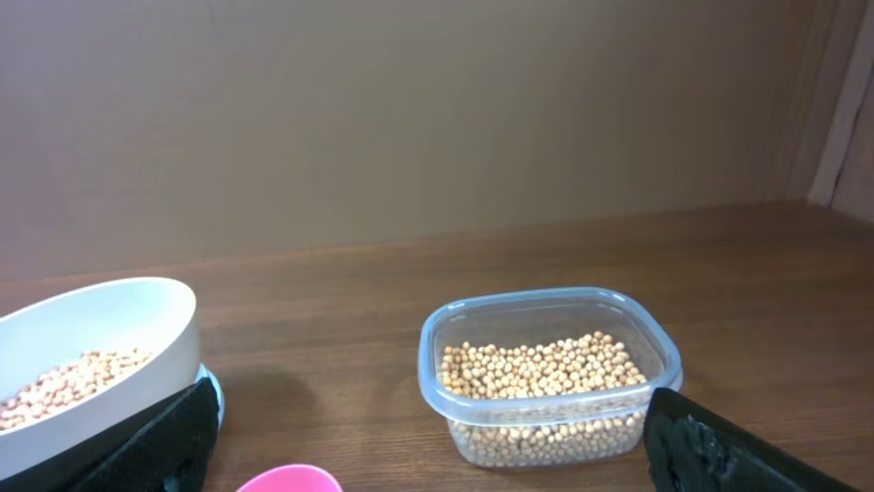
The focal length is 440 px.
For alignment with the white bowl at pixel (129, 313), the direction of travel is left.
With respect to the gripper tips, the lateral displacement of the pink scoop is 3.1 inches to the left.
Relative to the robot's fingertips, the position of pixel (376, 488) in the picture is lower.
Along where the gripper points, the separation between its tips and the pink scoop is 4.5 inches.
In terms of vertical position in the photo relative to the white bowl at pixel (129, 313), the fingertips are further down.
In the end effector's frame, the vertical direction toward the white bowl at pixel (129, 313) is down.
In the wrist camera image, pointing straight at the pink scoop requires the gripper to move down.
